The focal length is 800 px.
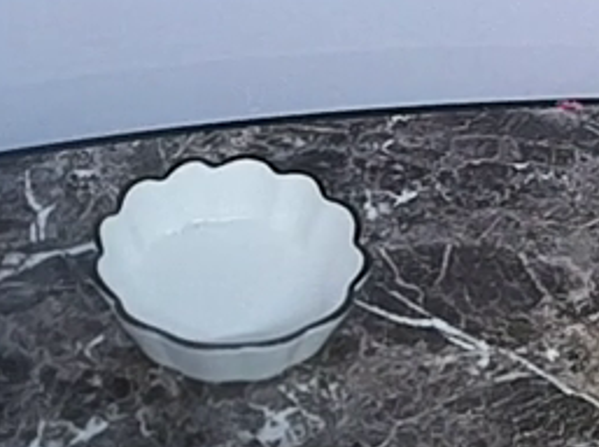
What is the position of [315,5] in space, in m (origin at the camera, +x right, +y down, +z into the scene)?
(0.014, -0.150, 0.540)

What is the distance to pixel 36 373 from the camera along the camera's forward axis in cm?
39.0

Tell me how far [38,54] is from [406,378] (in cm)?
31.6

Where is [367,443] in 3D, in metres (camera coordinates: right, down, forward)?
(0.034, 0.105, 0.375)

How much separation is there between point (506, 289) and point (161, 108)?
0.27 metres

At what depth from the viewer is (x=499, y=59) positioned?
606 mm

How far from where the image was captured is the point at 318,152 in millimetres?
540

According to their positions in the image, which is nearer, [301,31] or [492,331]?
[492,331]

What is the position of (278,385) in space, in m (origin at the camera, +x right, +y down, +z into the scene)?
(-0.010, 0.081, 0.396)

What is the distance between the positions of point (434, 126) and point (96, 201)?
24.5cm

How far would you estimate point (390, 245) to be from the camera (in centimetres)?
47.7

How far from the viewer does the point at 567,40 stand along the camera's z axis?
1.994 feet

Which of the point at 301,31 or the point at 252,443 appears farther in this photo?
the point at 301,31

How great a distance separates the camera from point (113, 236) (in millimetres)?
414

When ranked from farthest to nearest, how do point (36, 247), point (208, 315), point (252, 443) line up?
1. point (36, 247)
2. point (208, 315)
3. point (252, 443)

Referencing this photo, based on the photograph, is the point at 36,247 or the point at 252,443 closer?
the point at 252,443

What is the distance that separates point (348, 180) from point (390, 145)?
51mm

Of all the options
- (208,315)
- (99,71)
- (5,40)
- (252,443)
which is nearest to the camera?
(252,443)

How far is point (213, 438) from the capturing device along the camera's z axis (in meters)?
0.37

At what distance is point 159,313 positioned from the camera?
0.41 meters

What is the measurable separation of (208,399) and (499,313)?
6.81 inches

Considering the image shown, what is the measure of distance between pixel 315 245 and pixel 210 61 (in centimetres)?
17.9

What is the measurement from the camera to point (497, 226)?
0.50m
